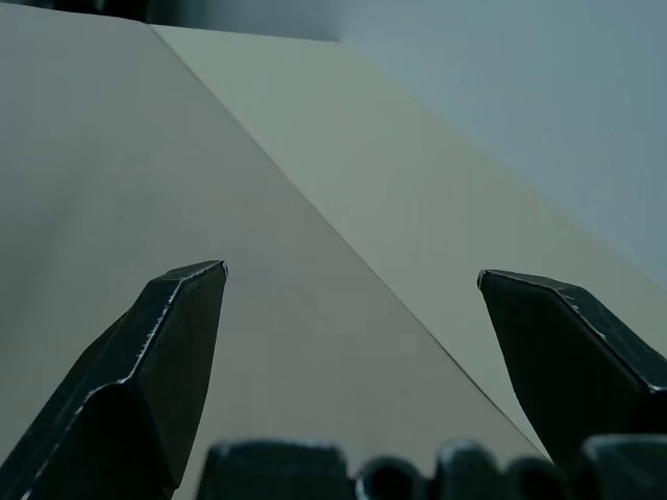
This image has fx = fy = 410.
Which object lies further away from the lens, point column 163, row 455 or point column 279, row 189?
Comparing point column 163, row 455 with point column 279, row 189, the object at greater depth is point column 279, row 189.

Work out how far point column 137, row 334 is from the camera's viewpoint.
The distance from the camera to point column 137, row 334 is 6.3cm.

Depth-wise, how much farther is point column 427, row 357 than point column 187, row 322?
The range offset of point column 427, row 357 beyond point column 187, row 322 is 18.4cm.

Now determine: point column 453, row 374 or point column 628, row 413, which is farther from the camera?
Of the two, point column 453, row 374 and point column 628, row 413, the farther is point column 453, row 374.

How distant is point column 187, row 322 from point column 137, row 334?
The estimated distance from point column 187, row 322 to point column 137, row 334 is 1.1cm.

